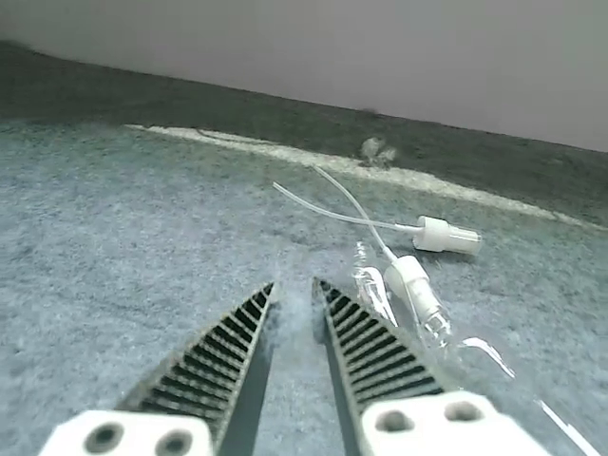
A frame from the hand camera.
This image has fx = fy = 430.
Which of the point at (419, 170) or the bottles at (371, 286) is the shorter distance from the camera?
bottles at (371, 286)
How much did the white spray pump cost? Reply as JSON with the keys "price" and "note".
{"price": null, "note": "The photo doesn't show the price."}
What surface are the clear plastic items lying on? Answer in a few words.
On a mottled blue-grey surface
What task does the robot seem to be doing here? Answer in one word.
Grasping
